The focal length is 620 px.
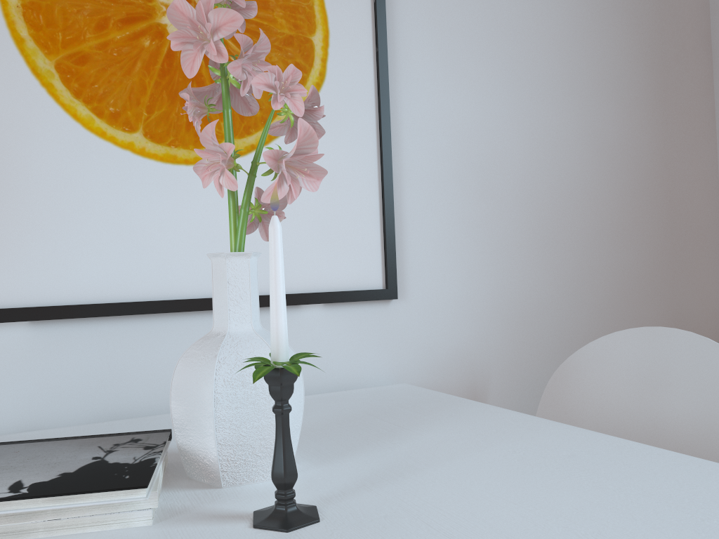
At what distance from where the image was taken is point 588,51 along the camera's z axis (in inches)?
58.9

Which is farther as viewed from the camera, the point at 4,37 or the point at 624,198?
the point at 624,198

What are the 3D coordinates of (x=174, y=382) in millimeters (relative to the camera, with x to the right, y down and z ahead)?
(-177, 128, 662)

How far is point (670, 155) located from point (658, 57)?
0.25 metres

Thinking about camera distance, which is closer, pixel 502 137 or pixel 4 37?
pixel 4 37

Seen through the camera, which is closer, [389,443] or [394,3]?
[389,443]

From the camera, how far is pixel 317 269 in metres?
1.15

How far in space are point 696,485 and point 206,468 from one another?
477 millimetres

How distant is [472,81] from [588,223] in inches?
17.5

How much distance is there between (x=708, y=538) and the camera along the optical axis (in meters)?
0.47

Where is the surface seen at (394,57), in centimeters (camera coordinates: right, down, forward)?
(11, -41, 125)

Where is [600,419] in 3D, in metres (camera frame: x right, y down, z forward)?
(0.48, 0.29, 1.14)

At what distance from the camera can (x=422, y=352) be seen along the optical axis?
4.12ft

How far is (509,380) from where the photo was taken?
1.35 metres

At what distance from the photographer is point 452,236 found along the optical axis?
1.30 metres

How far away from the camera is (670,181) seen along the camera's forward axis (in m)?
1.61

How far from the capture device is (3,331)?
93 cm

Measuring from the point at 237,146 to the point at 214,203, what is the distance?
110mm

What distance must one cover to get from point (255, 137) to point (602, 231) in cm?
89

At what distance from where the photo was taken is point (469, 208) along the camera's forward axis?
52.0 inches

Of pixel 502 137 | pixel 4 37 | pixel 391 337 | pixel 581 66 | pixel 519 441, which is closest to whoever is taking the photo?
pixel 519 441

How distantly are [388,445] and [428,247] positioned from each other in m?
0.58

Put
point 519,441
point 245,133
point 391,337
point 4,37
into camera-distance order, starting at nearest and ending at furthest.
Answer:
point 519,441 → point 4,37 → point 245,133 → point 391,337
